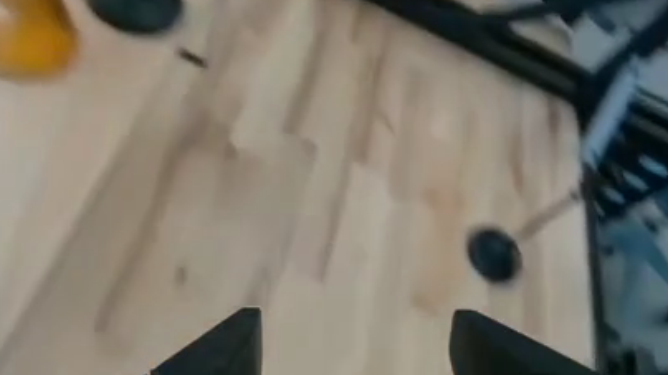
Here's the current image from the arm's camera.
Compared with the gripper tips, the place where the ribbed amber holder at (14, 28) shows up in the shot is higher.
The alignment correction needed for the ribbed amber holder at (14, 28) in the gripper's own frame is 18.0 centimetres to the left and 6.4 centimetres up.
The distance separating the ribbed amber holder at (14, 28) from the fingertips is 29.8 centimetres.
